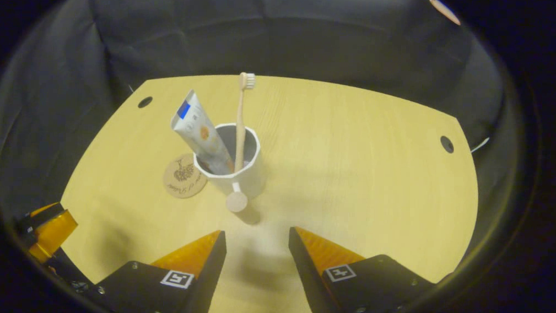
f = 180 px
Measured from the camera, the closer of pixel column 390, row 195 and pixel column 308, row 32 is pixel column 390, row 195.
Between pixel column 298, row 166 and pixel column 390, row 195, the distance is 0.171 meters.
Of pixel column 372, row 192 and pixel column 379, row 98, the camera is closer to pixel column 372, row 192.
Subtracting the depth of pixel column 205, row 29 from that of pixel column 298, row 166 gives -0.064 meters.
